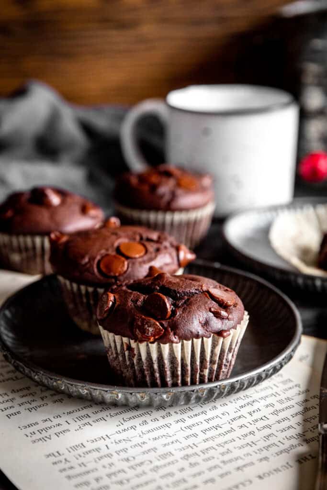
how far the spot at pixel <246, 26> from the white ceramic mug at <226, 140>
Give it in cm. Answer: Approximately 20.3 centimeters
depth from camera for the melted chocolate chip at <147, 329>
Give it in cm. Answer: Approximately 44.4 centimeters
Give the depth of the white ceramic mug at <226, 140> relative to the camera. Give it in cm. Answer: Approximately 69.1 centimeters
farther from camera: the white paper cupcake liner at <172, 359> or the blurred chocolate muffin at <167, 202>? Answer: The blurred chocolate muffin
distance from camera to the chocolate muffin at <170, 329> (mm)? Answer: Approximately 446 millimeters
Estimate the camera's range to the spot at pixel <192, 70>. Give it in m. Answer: Approximately 0.864 meters
